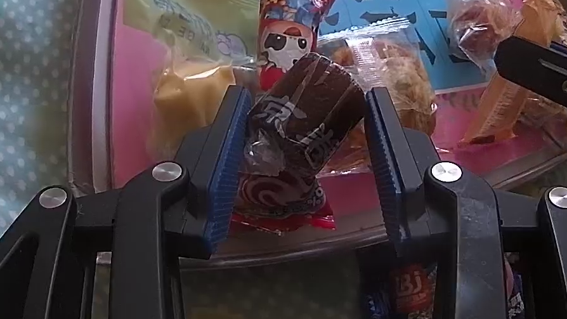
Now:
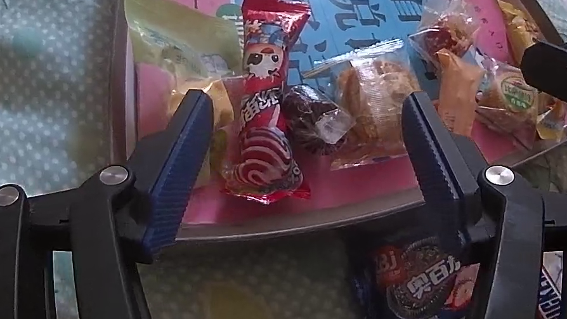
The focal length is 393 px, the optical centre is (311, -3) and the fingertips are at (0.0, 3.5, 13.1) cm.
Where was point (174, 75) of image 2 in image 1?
[171, 51]
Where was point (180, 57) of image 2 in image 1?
[185, 29]
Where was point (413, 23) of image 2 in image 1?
out of view
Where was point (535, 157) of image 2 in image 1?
out of view
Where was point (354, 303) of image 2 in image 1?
out of view
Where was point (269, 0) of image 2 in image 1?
out of view
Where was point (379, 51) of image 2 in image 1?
[382, 30]
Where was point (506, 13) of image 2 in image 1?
out of view
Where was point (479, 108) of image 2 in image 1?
[510, 99]
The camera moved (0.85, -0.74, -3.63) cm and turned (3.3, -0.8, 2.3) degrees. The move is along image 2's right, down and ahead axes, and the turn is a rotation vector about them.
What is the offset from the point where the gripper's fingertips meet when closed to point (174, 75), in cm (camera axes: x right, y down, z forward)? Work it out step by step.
Match in image 1: (171, 51)
Lens distortion: small
Without the rotation = (171, 51) rotated by (-3.3, 0.8, -2.3) degrees = (179, 79)
Disparity in x = 179 - 174 = 5 px, too small to triangulate
Depth by eye: about 15.8 cm
Right of the camera: about -5.9 cm
Down from the camera: about 3.3 cm
Offset = (right, down, depth) - fingertips = (-5.9, 3.3, 15.8) - (0.0, 3.5, 13.1) = (-5.9, -0.2, 2.7) cm
Is that point where the fingertips would close? no
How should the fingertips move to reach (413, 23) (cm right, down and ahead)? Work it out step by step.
Match in image 1: out of view, so can't triangulate
Depth by eye: about 27.3 cm
Right of the camera: about 7.3 cm
Down from the camera: about 1.8 cm
Offset = (right, down, depth) - fingertips = (7.3, 1.8, 27.3) - (0.0, 3.5, 13.1) = (7.3, -1.7, 14.2) cm
Is that point where the fingertips would close? no
